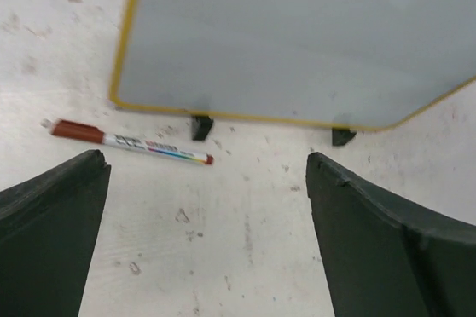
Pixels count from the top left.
Sharing only one half of the picture, left or right, which half would mostly leave out the whiteboard at <318, 16>? Left.
Does dragging the whiteboard at <318, 16> leftward take it away from the middle of the image? No.
